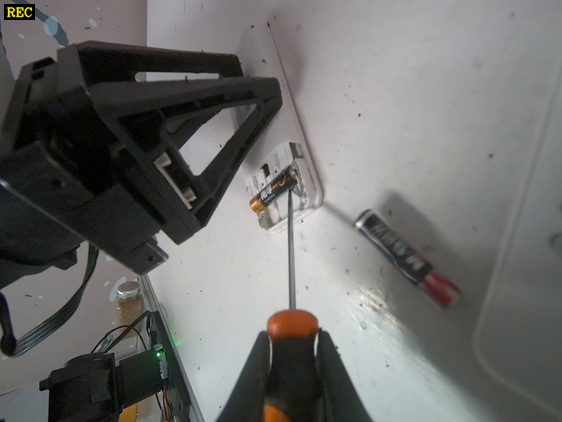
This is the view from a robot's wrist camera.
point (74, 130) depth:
9 cm
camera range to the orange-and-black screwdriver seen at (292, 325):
8 cm
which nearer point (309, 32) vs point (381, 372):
point (381, 372)
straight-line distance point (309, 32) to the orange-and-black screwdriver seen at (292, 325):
14 cm
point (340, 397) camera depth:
6 cm
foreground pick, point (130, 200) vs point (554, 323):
point (554, 323)
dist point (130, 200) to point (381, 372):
13 cm
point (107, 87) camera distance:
9 cm
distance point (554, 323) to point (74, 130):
15 cm
